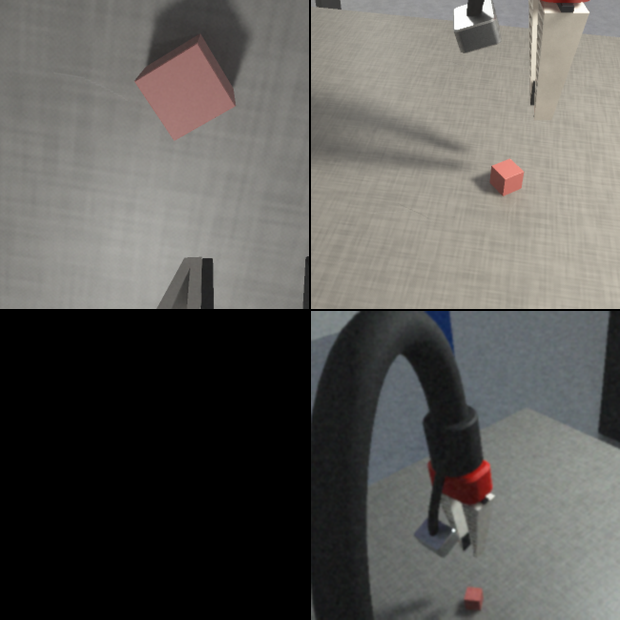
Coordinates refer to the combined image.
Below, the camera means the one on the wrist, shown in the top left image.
**Question:** how much distance between gripper fingers and the block seen at (187,87)
A. 10 in
B. 7 in
C. 4 in
D. 3 in
**Answer:** D

